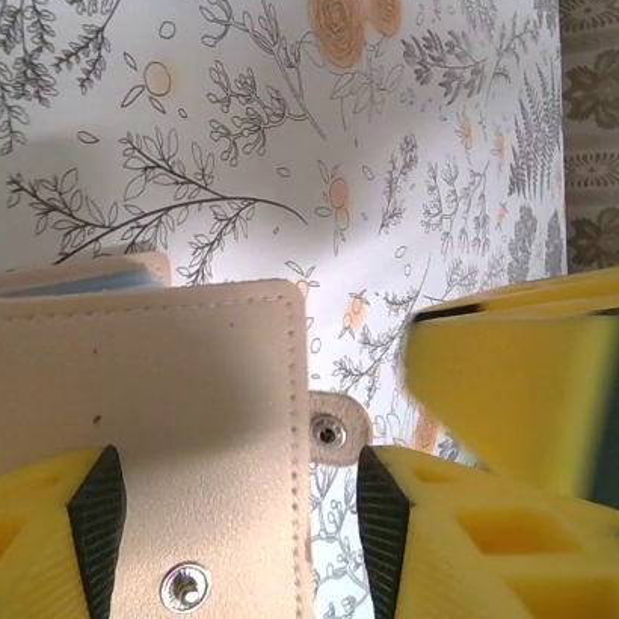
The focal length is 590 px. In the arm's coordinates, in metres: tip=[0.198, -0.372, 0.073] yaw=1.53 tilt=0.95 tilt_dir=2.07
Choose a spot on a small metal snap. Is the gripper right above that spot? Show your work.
Small metal snap: at (184, 589)
Where the gripper would land: (159, 448)
Offset right in the image: about 0.006 m
Offset up in the image: about -0.029 m
Image right, in the arm's axes = (cos(yaw), sin(yaw)) = (cos(1.53), sin(1.53)) = (0.041, 0.999)
Image up, in the arm's axes = (-sin(yaw), cos(yaw)) = (-0.999, 0.041)
Move = offset right * image right + offset up * image up = 0.006 * (0.041, 0.999) + (-0.029) * (-0.999, 0.041) = (0.029, 0.005) m
Target = tip + move = (0.198, -0.372) + (0.029, 0.005) = (0.227, -0.367) m
Length of the move = sqrt(0.029^2 + 0.005^2) = 0.029 m
Lined up (within 0.02 m)? 0.029 >= 0.02, so no
